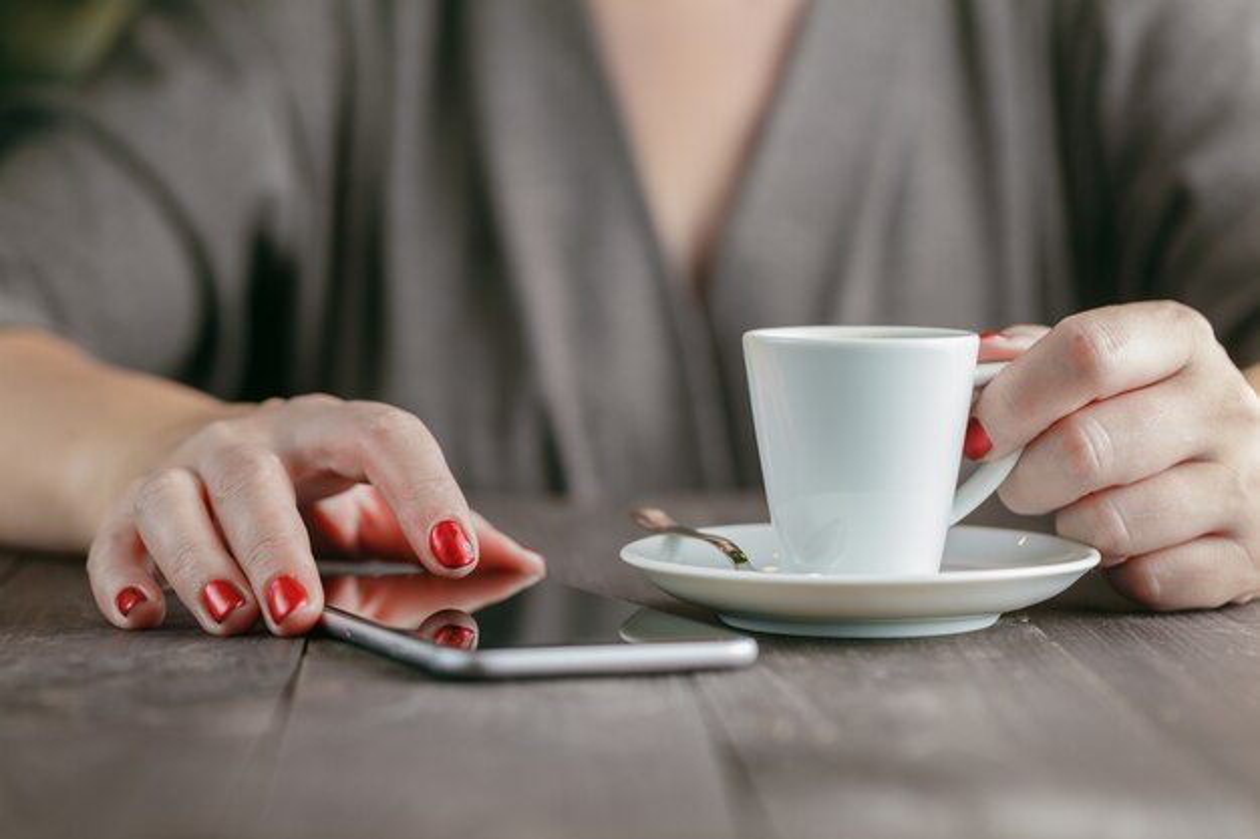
**Question:** What is the maximum extent of the white saucer? I need it in mm. Leave out the unit.
**Answer:** 133

**Question:** Depth of the white cup and saucer set from the viewer? I need it in mm. Leave out the unit.
**Answer:** 759

**Question:** Whats the length of the white cup and saucer set
I need it in mm. Leave out the unit.
**Answer:** 140

